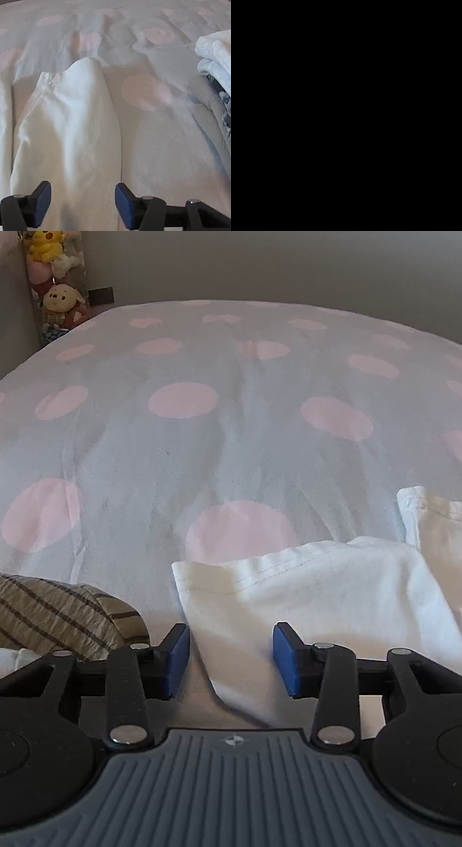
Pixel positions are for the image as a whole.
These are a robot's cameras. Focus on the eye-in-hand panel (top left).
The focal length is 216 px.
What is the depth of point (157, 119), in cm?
25.2
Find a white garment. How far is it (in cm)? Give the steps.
Location: (67, 115)
Edges: (13, 154), (121, 154)
Size in pixels = 121 - 13 = 108 px
Physical size ≈ 12.5 cm
Distance = focal length · physical size / size in pixels = 216 · 12.5 / 108 = 25.0 cm
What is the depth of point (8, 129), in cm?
26.9
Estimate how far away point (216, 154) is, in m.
0.21
